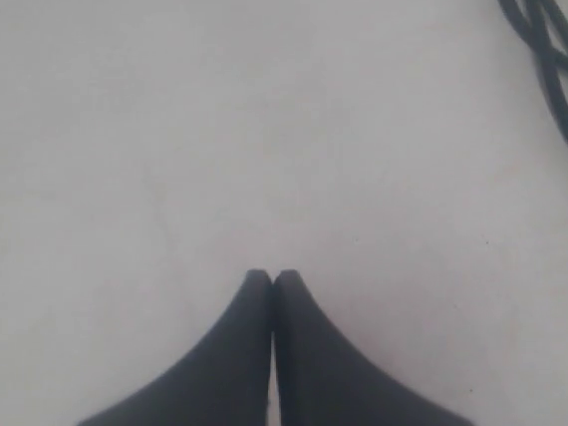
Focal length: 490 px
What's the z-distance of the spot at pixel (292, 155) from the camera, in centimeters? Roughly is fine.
I'd say 27 cm.
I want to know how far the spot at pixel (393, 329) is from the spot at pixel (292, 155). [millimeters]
Roughly 105 mm.
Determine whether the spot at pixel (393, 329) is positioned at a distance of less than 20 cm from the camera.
no
